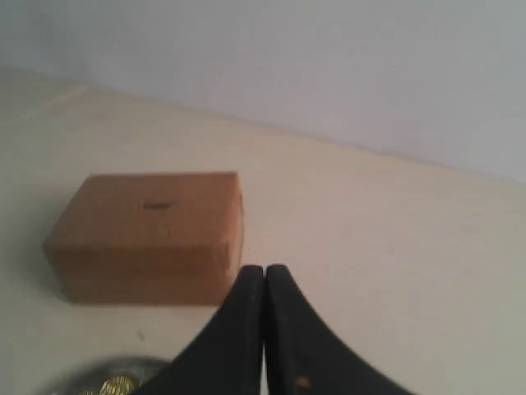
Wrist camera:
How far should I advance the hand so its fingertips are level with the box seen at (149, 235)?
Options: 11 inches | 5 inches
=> 11 inches
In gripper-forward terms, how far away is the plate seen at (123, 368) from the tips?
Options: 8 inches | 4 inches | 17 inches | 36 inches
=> 8 inches
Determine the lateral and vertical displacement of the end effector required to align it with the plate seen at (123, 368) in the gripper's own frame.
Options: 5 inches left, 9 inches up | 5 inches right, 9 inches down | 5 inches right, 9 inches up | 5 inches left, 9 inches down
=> 5 inches left, 9 inches down
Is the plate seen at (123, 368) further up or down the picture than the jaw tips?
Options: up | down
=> down
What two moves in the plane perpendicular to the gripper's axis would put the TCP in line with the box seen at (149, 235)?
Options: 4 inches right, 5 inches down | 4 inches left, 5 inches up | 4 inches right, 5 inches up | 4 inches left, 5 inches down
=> 4 inches left, 5 inches down
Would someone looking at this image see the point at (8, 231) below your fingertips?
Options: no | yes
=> no
